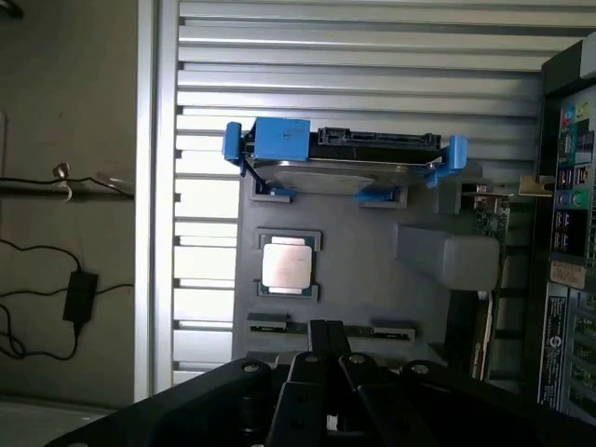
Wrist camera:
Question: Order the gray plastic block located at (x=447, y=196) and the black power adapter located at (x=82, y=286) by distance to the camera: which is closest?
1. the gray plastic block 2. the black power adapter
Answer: 1.

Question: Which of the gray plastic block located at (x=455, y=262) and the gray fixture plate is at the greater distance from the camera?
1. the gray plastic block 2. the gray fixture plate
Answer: 2.

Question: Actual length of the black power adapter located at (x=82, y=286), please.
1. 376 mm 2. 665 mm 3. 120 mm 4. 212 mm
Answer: 4.

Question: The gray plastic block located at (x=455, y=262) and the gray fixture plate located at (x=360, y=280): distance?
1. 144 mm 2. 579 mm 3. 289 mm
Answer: 1.

